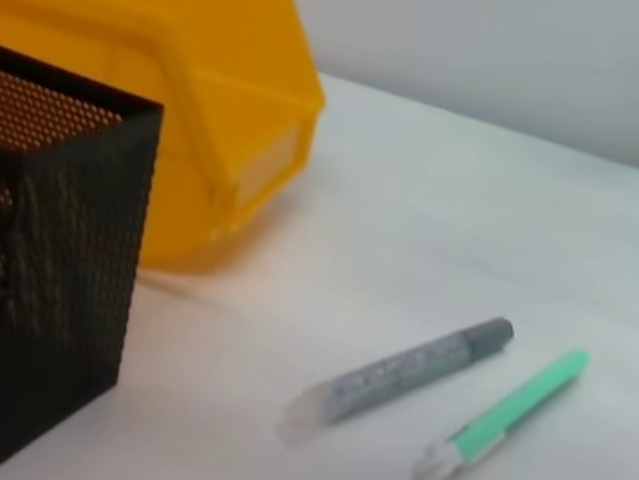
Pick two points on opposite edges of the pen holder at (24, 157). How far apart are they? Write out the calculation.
True size: about 12.8 cm
Edges: (29, 60), (29, 441)
Size in the image = 441 - 60 = 381 px
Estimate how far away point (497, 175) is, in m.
0.73
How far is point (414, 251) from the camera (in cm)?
58.2
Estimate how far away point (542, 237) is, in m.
0.64
